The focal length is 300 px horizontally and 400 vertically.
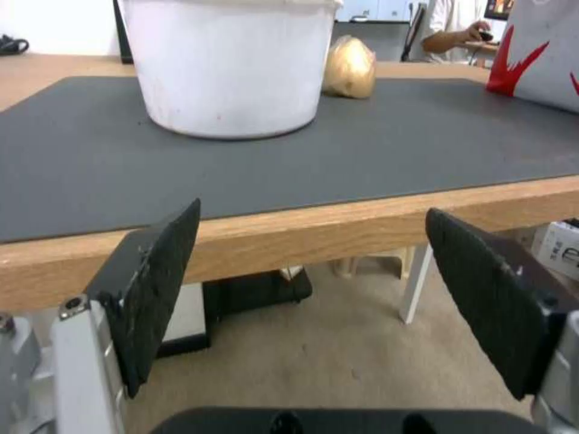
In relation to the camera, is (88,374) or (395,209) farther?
(395,209)

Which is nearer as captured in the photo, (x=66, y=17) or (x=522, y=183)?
(x=522, y=183)

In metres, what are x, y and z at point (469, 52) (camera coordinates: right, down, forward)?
(1.030, -0.719, 1.663)

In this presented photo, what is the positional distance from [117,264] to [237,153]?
0.186 meters

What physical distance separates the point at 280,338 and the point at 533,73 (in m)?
0.958

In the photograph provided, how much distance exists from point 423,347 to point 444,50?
1442mm

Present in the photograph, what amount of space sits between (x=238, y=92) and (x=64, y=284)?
6.60 inches

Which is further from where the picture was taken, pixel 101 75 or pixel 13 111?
pixel 101 75

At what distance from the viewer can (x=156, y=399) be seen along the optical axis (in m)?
0.947

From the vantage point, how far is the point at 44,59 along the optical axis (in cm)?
58.7

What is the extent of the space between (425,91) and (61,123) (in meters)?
0.546

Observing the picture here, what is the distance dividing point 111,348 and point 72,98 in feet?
1.279

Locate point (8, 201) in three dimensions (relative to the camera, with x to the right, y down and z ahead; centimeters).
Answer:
(-18.1, -0.9, 18.6)

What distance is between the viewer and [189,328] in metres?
1.063

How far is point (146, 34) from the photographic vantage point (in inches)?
9.86

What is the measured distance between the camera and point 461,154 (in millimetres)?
301

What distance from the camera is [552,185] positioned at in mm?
261

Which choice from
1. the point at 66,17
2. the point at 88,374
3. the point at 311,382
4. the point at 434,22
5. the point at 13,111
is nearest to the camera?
the point at 88,374

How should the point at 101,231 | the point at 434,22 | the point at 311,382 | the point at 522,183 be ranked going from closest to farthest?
the point at 101,231
the point at 522,183
the point at 311,382
the point at 434,22

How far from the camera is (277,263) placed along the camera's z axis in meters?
0.189

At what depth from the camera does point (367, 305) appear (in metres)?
1.295

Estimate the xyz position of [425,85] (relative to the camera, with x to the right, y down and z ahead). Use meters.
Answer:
(0.268, -0.199, 0.576)

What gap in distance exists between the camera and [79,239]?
0.551 feet
